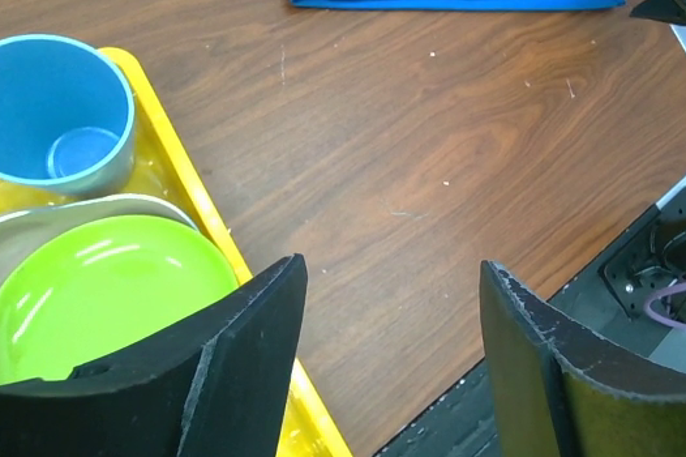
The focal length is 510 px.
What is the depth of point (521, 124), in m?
0.571
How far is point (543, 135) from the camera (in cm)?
58.0
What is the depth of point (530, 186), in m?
0.559
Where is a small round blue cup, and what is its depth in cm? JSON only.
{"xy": [59, 114], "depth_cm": 36.4}
